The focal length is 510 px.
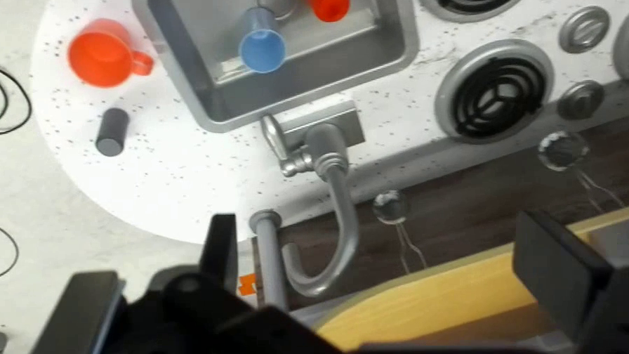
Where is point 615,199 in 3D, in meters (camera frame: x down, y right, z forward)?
(0.025, 0.326, 0.575)

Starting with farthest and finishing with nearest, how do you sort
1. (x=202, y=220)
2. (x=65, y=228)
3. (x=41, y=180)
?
1. (x=65, y=228)
2. (x=41, y=180)
3. (x=202, y=220)

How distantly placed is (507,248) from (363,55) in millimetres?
270

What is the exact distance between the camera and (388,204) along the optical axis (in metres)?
0.644

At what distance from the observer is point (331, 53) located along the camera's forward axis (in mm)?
587

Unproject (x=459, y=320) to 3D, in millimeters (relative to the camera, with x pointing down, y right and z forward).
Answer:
(118, 119, 431)

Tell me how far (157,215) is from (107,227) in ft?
2.709

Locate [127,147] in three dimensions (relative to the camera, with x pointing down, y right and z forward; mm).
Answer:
(-33, -211, 572)

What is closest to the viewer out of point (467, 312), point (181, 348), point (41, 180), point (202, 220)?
point (181, 348)

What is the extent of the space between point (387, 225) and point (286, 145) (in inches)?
6.64

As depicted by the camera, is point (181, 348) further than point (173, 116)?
No

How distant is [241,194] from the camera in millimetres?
641

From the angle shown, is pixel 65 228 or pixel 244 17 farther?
pixel 65 228

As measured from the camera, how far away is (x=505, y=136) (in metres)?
0.621

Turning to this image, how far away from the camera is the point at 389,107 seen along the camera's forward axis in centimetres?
58.8

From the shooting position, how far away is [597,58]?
1.910 ft

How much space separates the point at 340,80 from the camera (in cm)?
55.7

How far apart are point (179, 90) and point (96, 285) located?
0.452m

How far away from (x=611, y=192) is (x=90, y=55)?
556mm

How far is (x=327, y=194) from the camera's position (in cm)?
66.3

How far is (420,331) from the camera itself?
43.3 centimetres

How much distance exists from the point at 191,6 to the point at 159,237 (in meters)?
1.008
